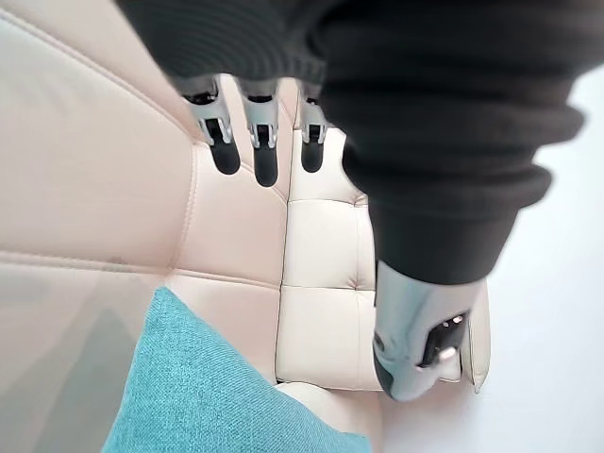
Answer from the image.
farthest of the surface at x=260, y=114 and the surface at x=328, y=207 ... the surface at x=328, y=207
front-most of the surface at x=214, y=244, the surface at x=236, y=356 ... the surface at x=236, y=356
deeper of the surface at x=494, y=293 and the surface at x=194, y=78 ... the surface at x=494, y=293
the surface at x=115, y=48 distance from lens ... 28 centimeters
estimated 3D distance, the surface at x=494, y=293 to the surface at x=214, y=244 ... 75 centimeters
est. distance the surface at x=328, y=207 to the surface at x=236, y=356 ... 47 centimeters
